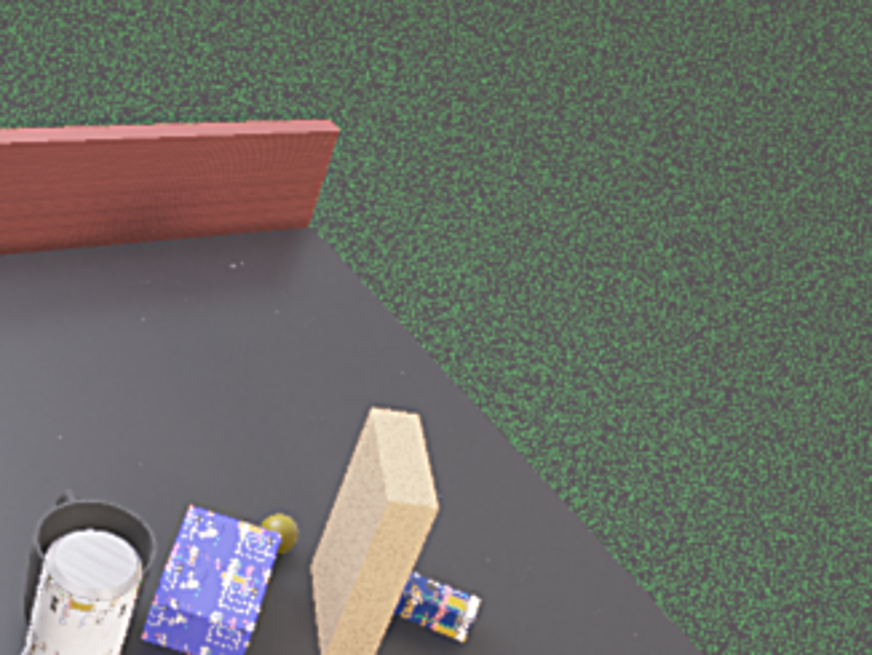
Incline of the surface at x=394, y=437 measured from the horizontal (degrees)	0 degrees
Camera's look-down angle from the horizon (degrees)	32 degrees
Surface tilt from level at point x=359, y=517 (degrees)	90 degrees
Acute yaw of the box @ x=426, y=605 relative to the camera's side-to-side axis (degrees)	13 degrees
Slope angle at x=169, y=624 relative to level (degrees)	90 degrees
